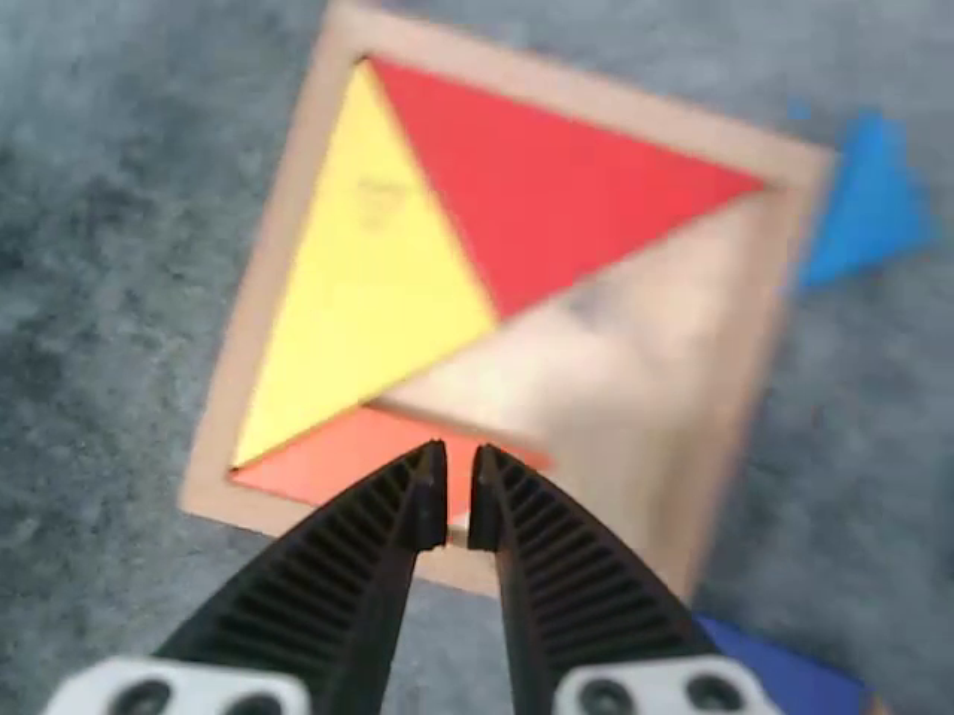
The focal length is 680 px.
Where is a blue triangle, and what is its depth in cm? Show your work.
Pixel: (865, 195)
Endpoints: (828, 197), (926, 233)
Apparent span = √((926 − 828)² + (233 − 197)²) = 104 px
True span ≈ 2.4 cm
Depth = focal length × true span ÷ apparent span = 680 × 2.4 ÷ 104 = 15.7 cm
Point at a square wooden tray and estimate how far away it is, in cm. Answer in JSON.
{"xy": [276, 261], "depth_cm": 15.6}
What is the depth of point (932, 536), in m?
0.167
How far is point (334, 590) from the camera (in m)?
0.089
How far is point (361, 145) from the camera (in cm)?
15.6
